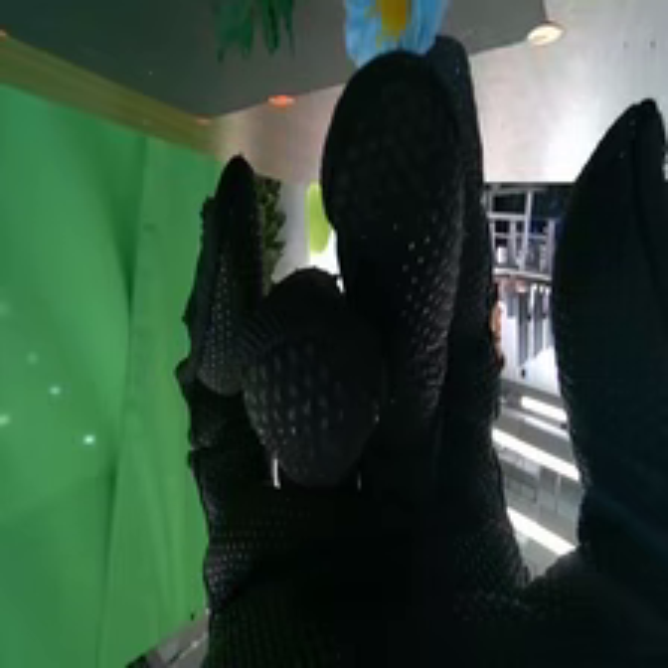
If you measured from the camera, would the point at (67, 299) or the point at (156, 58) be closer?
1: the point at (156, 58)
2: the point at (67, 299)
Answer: 1
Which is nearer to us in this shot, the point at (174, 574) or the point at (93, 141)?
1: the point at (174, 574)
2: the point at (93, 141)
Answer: 2
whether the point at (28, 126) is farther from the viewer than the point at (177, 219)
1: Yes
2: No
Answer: 2
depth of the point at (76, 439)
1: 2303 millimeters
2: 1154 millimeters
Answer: 2
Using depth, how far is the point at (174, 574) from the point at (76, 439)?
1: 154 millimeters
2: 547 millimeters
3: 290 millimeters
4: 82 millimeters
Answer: 2
